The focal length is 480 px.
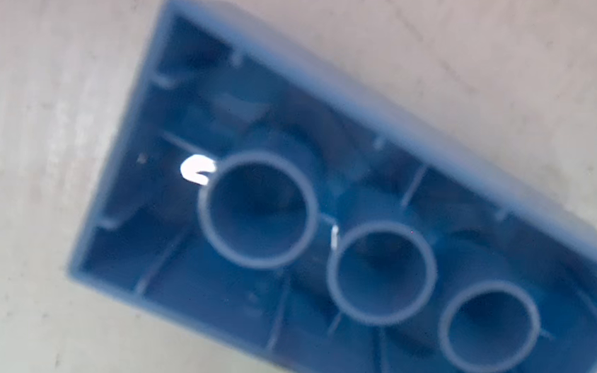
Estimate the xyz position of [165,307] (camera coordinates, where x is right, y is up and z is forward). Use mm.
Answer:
(-15, -13, 59)

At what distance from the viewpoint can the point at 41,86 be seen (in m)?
0.08

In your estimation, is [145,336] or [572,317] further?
[145,336]

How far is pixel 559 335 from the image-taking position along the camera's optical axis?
62 millimetres

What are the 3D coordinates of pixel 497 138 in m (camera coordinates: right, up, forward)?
(0.032, 0.007, 0.071)

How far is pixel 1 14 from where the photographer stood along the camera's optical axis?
75 mm

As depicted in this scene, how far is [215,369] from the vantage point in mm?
90

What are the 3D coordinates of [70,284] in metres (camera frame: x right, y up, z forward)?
(-0.036, -0.015, 0.087)

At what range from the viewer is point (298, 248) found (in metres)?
0.06

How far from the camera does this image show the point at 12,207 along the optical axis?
3.30 inches

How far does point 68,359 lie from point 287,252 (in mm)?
56

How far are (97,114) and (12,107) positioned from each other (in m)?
0.01

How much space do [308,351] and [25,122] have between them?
52 mm

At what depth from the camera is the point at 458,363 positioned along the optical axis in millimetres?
59

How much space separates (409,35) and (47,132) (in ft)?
0.18

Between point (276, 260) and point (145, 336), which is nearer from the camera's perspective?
point (276, 260)

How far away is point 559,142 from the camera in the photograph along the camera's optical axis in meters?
0.07

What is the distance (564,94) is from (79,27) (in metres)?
0.07

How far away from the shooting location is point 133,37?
7.4 centimetres

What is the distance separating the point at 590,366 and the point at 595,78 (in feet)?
0.13
